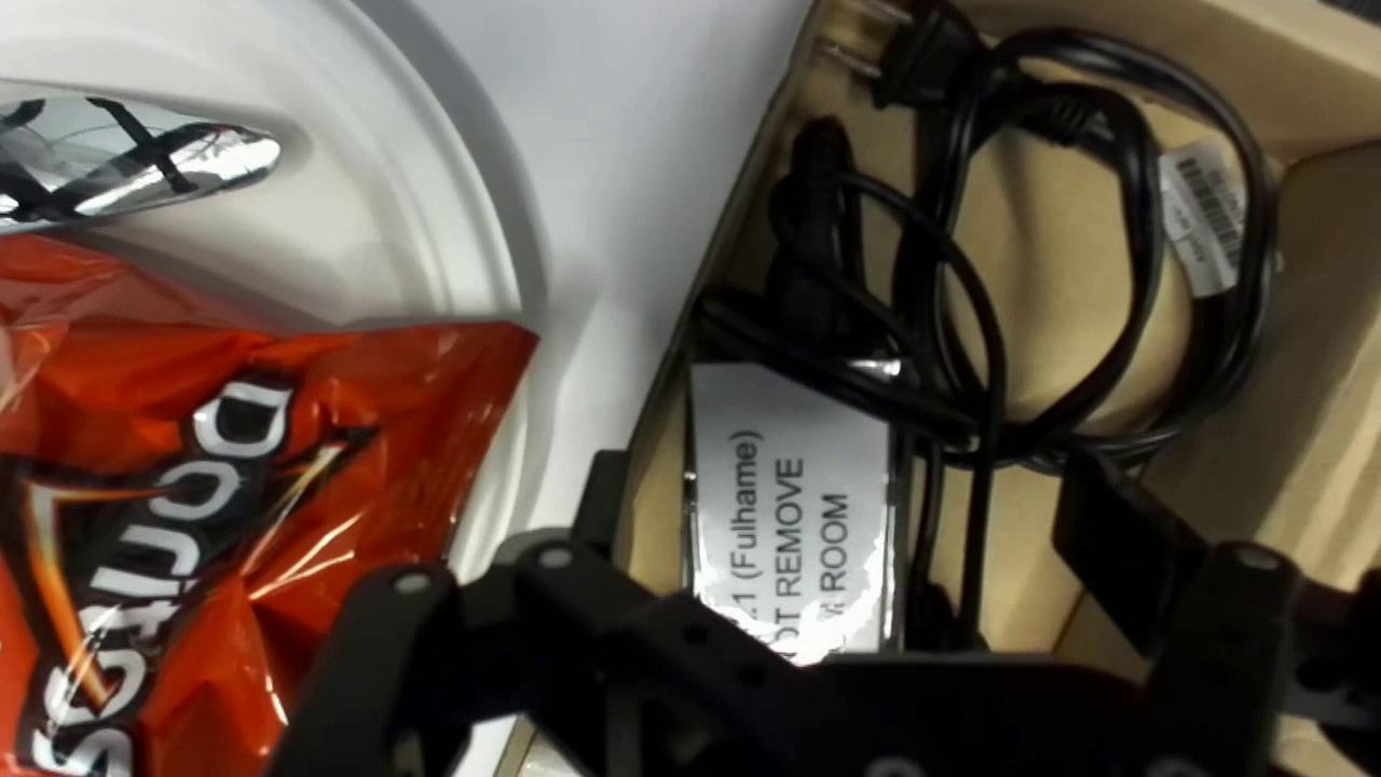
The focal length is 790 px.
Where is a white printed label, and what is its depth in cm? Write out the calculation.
Position in the image: (793, 485)
Endpoints: (691, 513), (887, 513)
Size in pixels = 887 - 691 = 196 px
Physical size ≈ 4.1 cm
Distance from the camera = focal length · physical size / size in pixels = 790 · 4.1 / 196 = 16.5 cm
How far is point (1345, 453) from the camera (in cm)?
16.9
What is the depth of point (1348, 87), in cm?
15.8
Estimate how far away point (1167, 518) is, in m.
0.129
